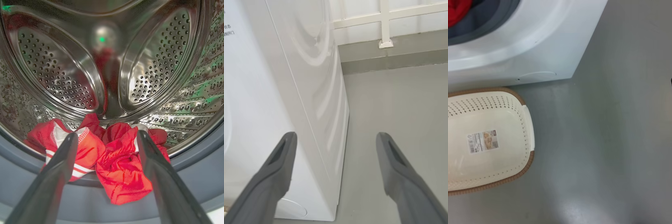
Query: Say the depth of pixel [358, 10]. Reply in plain English.
Result: It's 881 mm away.
Query: closer one? the white railing at [436, 4] / pixel [267, 121]
Reply in plain English.
Result: The closer one is pixel [267, 121].
Query: How far does the camera sit from pixel [237, 177]? Reply in plain English.
Result: Estimated at 365 mm.
